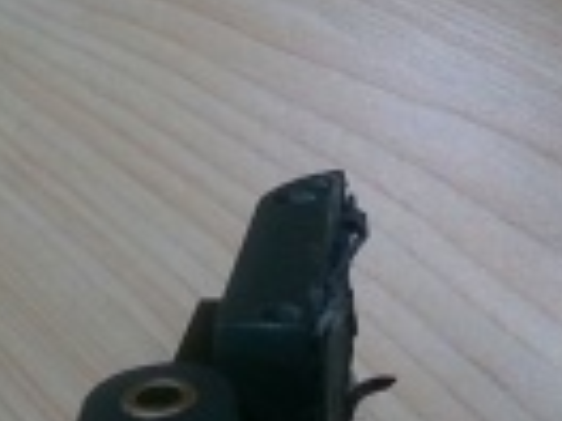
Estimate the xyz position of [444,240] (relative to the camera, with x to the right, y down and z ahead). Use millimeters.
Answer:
(33, 6, 180)

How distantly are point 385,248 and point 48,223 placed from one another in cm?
8.8

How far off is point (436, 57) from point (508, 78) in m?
0.018

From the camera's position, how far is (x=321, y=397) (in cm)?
7.6

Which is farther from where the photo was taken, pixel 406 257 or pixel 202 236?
pixel 202 236

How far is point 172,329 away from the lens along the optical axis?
7.92 inches

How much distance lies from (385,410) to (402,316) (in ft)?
0.060

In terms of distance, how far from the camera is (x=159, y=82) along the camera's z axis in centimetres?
23.1

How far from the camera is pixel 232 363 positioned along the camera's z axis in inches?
3.01

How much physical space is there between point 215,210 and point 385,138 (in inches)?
1.64

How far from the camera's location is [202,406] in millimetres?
72

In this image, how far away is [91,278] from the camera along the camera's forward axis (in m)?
0.217

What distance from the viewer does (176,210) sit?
0.213 m

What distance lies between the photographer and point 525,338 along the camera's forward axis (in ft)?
0.542

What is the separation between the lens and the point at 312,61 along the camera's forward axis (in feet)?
0.696

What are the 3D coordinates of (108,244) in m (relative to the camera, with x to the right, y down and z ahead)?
(-0.038, 0.008, 0.219)

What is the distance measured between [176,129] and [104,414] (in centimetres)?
15.5

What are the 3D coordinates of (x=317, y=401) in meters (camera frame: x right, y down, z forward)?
(0.003, 0.016, 0.076)

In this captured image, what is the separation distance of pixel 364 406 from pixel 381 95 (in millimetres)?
67
